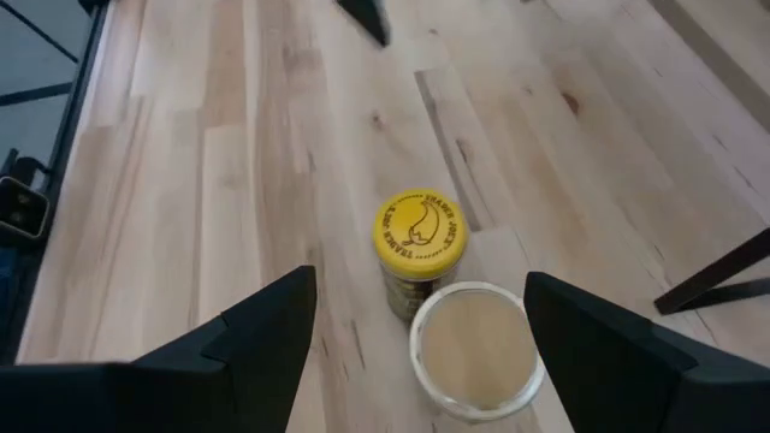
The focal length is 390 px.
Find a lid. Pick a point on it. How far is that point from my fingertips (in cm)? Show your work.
Where the fingertips would meet: at (423, 286), depth ≈ 10.9 cm
Lid: at (421, 232), depth ≈ 19.5 cm
Ahead = object depth − fingertip depth = 19.5 − 10.9 = 8.6 cm
Right of the fingertips ≈ 0.7 cm
Down from the fingertips ≈ -1.2 cm
Straight-line distance = √(ahead² + right² + down²) = √(8.6² + 0.7² + (-1.2)²) = 8.7 cm
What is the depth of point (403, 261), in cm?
19.0
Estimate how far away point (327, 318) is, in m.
0.291
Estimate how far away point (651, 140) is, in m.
0.344
